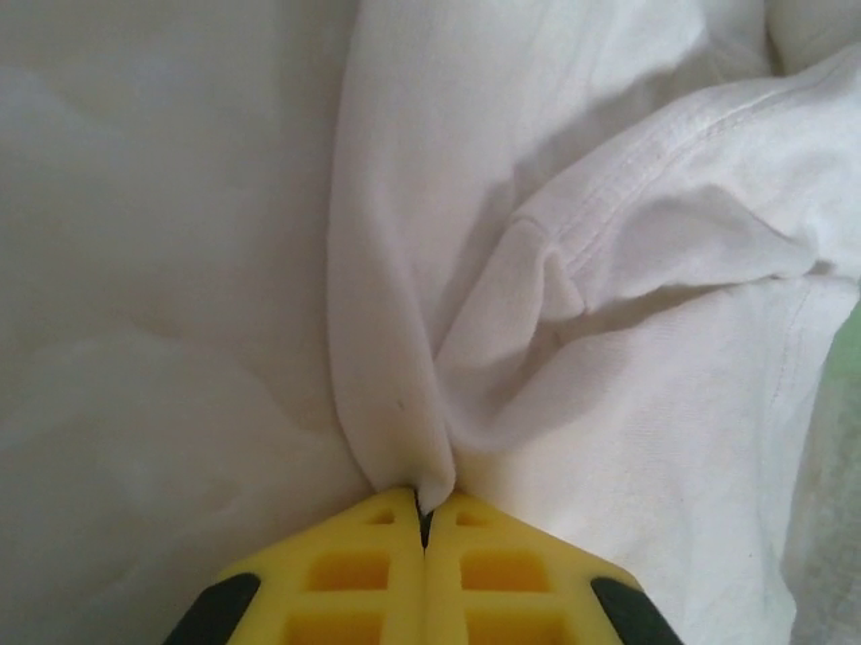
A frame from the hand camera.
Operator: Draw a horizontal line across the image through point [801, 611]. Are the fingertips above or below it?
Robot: In the image, the fingertips are above point [801, 611].
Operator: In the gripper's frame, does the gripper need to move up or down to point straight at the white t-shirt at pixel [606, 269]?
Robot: Move the gripper up.
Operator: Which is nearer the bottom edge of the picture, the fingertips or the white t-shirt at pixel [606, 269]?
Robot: The fingertips are nearer the bottom of the picture than the white t-shirt at pixel [606, 269].
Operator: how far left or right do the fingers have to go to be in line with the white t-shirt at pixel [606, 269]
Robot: Roughly 4.1 cm right.
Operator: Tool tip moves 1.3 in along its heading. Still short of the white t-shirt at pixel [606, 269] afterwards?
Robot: yes
